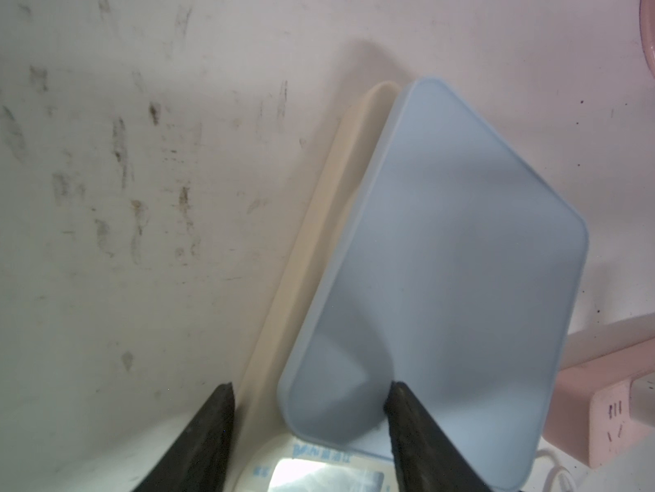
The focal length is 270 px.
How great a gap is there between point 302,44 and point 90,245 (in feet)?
0.33

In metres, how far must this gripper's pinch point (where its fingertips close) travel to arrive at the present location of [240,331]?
0.03

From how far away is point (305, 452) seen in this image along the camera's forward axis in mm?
83

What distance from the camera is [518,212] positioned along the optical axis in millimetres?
120

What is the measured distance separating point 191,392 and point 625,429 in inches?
10.27

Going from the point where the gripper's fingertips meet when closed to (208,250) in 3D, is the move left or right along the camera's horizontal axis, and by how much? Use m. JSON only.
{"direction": "left", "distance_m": 0.037}

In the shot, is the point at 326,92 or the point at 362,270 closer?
the point at 362,270

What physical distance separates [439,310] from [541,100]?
0.541 feet

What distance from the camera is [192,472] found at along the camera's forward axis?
0.06 metres

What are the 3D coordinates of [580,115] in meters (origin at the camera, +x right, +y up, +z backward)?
(0.178, 0.086, -0.203)

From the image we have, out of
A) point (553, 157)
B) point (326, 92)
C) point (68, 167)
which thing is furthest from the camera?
point (553, 157)

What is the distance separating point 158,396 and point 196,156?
0.08 meters

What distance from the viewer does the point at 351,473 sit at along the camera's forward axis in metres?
0.09

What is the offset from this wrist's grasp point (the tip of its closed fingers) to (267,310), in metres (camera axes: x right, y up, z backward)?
(-0.018, 0.026, -0.008)

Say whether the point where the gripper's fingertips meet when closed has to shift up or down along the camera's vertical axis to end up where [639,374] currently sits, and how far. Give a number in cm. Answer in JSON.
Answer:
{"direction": "down", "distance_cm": 3.1}

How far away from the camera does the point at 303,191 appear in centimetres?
10.7

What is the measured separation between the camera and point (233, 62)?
0.10 meters

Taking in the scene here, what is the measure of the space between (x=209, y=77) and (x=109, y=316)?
81 millimetres

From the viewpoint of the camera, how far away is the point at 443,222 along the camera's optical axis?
10.2 cm

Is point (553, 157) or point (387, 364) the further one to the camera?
point (553, 157)

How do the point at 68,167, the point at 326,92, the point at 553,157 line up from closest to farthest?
1. the point at 68,167
2. the point at 326,92
3. the point at 553,157

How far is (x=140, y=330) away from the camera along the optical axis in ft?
0.28

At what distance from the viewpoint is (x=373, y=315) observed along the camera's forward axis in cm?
8.8

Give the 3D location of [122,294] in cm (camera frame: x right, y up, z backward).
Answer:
(-6.5, -1.4, -8.4)

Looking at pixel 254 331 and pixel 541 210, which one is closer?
pixel 254 331

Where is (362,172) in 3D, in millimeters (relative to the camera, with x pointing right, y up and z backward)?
(12, 24, -95)

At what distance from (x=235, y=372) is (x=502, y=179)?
12.6cm
